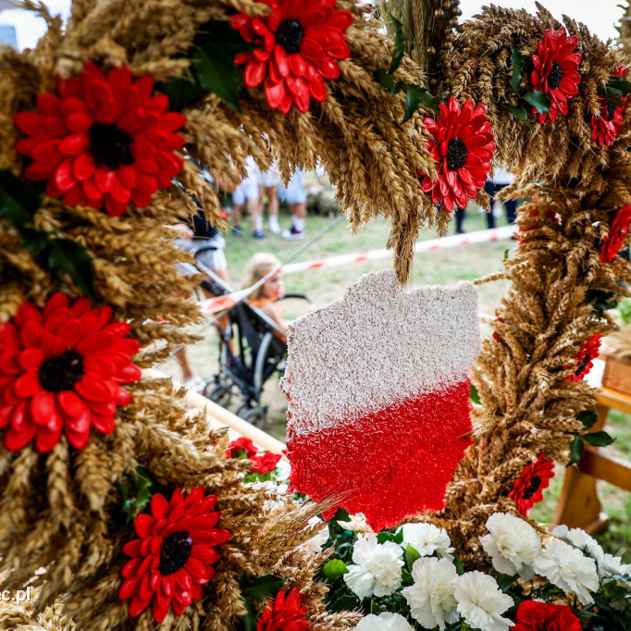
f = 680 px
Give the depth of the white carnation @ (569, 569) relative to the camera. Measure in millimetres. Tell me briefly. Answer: I'd say 733 millimetres.
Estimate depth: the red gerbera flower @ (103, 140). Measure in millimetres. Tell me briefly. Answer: It's roughly 433 millimetres from the lens.
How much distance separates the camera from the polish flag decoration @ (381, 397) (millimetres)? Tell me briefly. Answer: I'd say 699 millimetres.
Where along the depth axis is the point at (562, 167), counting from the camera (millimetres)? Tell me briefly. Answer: Somewhere near 783 millimetres.
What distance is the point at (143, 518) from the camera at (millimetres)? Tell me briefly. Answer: Estimated at 480 millimetres.
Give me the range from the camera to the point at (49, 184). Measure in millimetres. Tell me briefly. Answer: It's about 431 millimetres away.
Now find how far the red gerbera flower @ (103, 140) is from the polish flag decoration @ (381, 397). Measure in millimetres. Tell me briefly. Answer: Just about 383 millimetres.
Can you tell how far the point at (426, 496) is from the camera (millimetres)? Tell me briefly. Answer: It's about 783 millimetres away.
